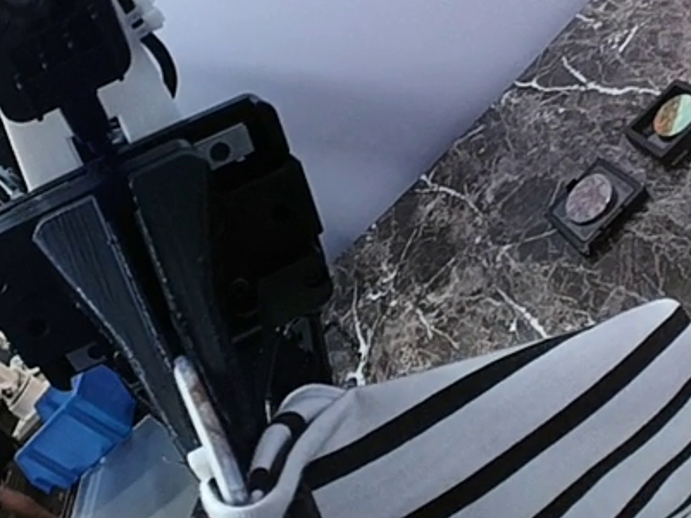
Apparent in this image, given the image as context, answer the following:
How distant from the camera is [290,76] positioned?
2.166 feet

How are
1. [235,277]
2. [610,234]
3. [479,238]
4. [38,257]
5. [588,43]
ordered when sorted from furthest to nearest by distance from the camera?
[588,43] → [479,238] → [610,234] → [235,277] → [38,257]

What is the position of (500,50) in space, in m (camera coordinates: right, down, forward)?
(0.199, -0.253, 0.687)

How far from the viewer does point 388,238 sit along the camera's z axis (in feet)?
2.20

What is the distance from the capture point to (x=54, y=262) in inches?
4.94

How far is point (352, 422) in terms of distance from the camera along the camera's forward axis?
105 millimetres

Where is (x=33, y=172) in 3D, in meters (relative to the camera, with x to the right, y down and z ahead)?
(-0.091, -0.025, 0.155)

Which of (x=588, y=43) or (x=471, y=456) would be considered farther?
(x=588, y=43)

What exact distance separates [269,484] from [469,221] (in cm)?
51.0

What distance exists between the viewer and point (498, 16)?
670mm

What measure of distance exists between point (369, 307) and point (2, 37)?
521 mm

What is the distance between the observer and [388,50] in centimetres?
66.6

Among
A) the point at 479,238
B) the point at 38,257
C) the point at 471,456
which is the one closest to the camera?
the point at 471,456

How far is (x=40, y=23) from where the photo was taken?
0.11m

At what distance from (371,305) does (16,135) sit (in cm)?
48.6

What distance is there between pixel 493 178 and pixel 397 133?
16.7cm

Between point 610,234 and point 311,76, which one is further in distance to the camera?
point 311,76

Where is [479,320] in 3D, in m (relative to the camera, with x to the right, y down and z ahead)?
(0.109, 0.051, 0.472)

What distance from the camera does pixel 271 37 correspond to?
2.089 ft

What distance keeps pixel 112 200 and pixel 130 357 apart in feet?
0.15

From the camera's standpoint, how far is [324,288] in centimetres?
18.6

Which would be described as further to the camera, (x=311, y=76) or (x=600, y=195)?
(x=311, y=76)

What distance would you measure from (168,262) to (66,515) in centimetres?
90.0
